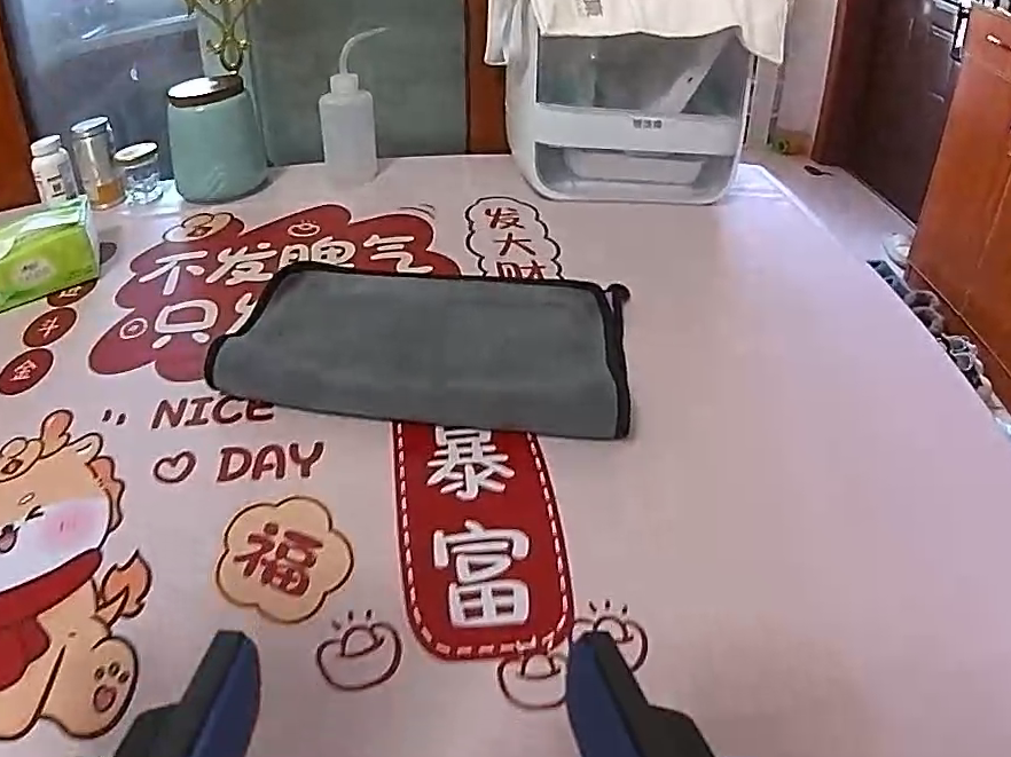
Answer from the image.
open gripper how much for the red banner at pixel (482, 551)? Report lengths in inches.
Somewhere near 3.8 inches.
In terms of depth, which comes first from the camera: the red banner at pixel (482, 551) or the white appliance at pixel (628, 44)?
That would be the red banner.
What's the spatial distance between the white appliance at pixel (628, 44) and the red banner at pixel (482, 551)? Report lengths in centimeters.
It comes to 55.6 centimeters.
